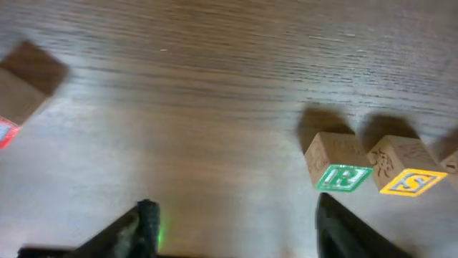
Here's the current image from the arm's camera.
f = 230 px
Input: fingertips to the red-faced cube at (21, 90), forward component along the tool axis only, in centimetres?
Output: 6.2 cm
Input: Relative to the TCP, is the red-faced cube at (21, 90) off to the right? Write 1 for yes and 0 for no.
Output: 0
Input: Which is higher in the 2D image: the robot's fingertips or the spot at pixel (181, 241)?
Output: the robot's fingertips
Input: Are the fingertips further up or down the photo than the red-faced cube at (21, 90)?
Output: down
